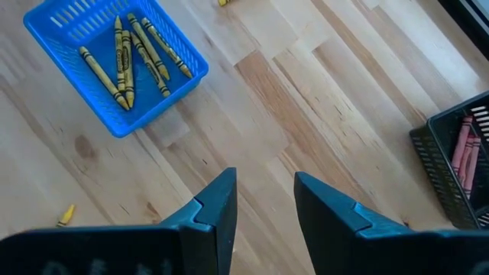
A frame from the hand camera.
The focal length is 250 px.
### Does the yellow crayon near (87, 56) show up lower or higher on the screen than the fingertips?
higher

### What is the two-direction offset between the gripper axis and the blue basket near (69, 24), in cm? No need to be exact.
21 cm to the left / 8 cm up

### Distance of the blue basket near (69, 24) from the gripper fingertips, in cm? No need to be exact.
29 cm

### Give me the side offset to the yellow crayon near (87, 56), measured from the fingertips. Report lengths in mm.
199 mm to the left

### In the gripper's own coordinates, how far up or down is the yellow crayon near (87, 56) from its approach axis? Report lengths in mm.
43 mm up

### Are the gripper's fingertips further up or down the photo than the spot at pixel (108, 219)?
up

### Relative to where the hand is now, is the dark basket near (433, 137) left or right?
right

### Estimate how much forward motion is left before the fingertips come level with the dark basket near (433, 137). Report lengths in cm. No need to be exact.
15 cm

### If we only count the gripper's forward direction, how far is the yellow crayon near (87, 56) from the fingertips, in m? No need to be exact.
0.21 m

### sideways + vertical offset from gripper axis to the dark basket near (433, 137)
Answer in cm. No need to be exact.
19 cm to the right / 4 cm down

